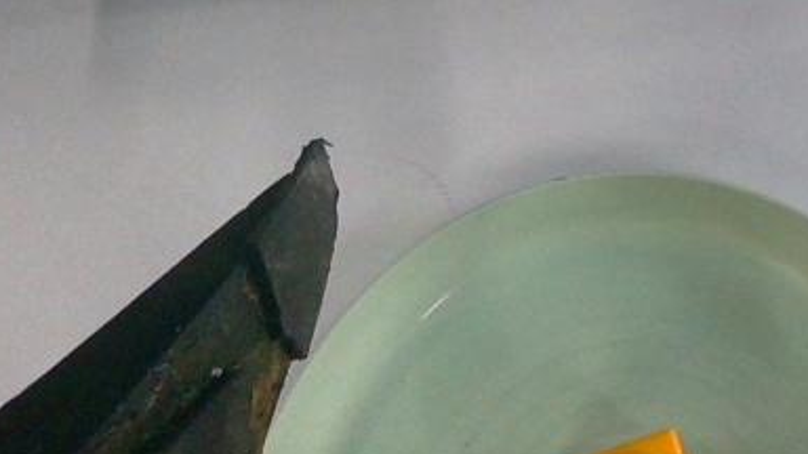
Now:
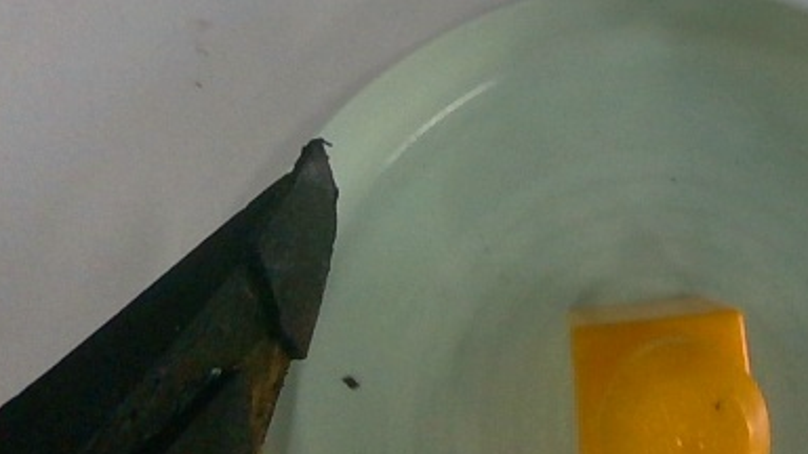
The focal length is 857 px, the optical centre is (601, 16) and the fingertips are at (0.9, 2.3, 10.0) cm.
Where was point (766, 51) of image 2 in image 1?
[672, 221]
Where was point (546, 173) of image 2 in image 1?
[505, 364]
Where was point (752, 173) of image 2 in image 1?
[681, 327]
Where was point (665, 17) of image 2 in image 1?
[584, 209]
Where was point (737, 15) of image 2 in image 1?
[641, 196]
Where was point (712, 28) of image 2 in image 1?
[623, 211]
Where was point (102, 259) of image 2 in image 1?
out of view
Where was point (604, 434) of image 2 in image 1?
out of view
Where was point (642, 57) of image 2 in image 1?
[570, 247]
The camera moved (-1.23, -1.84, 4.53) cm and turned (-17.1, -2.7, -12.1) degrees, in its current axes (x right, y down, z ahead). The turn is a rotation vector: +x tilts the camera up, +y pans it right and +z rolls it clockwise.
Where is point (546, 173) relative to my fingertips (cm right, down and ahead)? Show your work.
Same point in image 1: (505, 364)
Lens distortion: small
Corrected for the turn = (505, 364) rotated by (17.1, 2.7, 12.1) degrees = (511, 71)
Shift in y = 71 - 173 = -102 px
Pixels from centre = 71 - 16 = 55 px
Depth = (focal length * move down - pixels from centre * move ahead) / shift = (857 * (-1.84) - 55 * 4.53) / (-102) = (-1576.88 - 249.15) / (-102) = -1826.03 / (-102) = 17.9 cm
Right of the camera = (x - centre x) * depth / focal length = (546 - 601) * 17.9 / 857 = -1.1 cm
Down from the camera = (y - centre y) * depth / focal length = (173 - 16) * 17.9 / 857 = 3.3 cm
Offset = (right, down, depth) - fingertips = (-1.1, 3.3, 17.9) - (0.9, 2.3, 10.0) = (-2.0, 1.0, 7.9) cm
If I closed now, would that point be between the fingertips? no
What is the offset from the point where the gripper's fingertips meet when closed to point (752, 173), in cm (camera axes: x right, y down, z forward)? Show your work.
Same point in image 1: (681, 327)
Lens distortion: small
Corrected for the turn = (681, 327) rotated by (17.1, 2.7, 12.1) degrees = (679, 74)
Shift in y = 74 - 173 = -99 px
Pixels from centre = 74 - 16 = 58 px
Depth = (focal length * move down - pixels from centre * move ahead) / shift = (857 * (-1.84) - 58 * 4.53) / (-99) = (-1576.88 - 262.74) / (-99) = -1839.62 / (-99) = 18.6 cm
Right of the camera = (x - centre x) * depth / focal length = (752 - 601) * 18.6 / 857 = 3.3 cm
Down from the camera = (y - centre y) * depth / focal length = (173 - 16) * 18.6 / 857 = 3.4 cm
Offset = (right, down, depth) - fingertips = (3.3, 3.4, 18.6) - (0.9, 2.3, 10.0) = (2.4, 1.1, 8.6) cm
If I closed now, would that point be between the fingertips? no
